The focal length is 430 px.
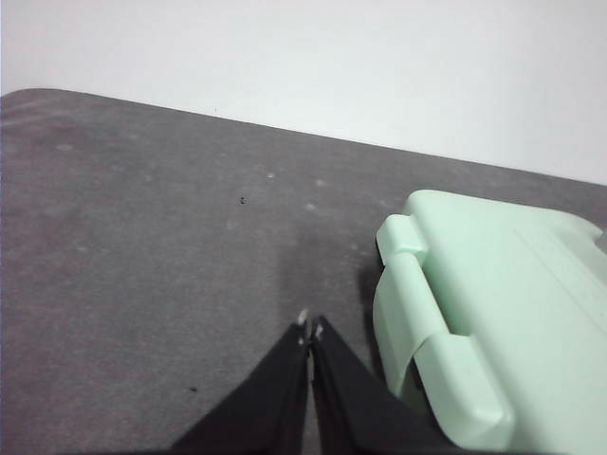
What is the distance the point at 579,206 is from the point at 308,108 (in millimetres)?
438

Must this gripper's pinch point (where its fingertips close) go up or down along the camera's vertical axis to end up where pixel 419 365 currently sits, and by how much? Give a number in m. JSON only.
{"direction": "down", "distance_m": 0.039}

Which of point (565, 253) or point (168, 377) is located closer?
point (168, 377)

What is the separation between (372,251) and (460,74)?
41.0cm

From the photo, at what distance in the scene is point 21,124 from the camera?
20.71 inches

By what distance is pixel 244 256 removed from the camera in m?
0.376

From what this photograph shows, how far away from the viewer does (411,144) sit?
2.416 feet

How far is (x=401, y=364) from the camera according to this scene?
237 millimetres

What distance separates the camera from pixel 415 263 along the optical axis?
28.0 cm

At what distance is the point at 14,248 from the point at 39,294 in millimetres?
61

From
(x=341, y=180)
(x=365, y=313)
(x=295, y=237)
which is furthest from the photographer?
(x=341, y=180)

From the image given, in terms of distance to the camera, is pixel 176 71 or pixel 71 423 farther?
pixel 176 71

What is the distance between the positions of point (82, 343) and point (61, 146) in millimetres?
316

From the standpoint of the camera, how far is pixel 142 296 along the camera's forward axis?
311 mm

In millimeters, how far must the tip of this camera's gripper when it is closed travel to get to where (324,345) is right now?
23

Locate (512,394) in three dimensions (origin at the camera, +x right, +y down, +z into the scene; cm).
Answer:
(8.5, 7.0, 18.2)

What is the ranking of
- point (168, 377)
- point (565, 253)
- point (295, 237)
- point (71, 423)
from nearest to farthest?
point (71, 423) < point (168, 377) < point (565, 253) < point (295, 237)

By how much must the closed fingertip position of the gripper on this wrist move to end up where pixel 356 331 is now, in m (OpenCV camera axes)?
(0.033, 0.048, 0.199)

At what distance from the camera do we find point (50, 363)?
250mm

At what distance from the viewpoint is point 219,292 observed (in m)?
0.330

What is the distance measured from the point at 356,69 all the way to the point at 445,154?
0.214 meters

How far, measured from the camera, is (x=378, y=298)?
11.78 inches

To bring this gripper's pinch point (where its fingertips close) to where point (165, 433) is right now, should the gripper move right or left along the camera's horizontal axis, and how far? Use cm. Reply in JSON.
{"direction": "left", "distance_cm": 7.7}

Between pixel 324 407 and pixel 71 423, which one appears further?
pixel 71 423

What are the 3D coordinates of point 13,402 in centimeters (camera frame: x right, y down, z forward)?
(-15.6, 9.2, 22.6)

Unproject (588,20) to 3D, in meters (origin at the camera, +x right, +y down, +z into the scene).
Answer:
(0.421, -0.315, 0.651)

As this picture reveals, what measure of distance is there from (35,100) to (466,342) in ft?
2.139
